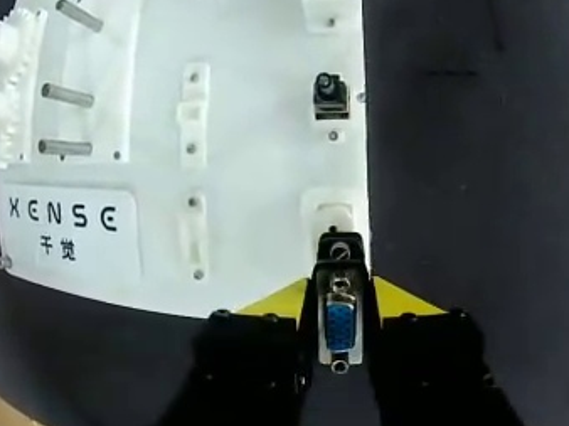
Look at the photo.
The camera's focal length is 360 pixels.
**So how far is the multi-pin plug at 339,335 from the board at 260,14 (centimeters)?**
approximately 16.9 centimeters

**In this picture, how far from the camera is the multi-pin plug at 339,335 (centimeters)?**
approximately 10.5 centimeters

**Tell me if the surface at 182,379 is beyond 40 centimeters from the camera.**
nope

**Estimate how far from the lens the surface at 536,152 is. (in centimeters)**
approximately 17.1 centimeters

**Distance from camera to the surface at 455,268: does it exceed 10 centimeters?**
yep

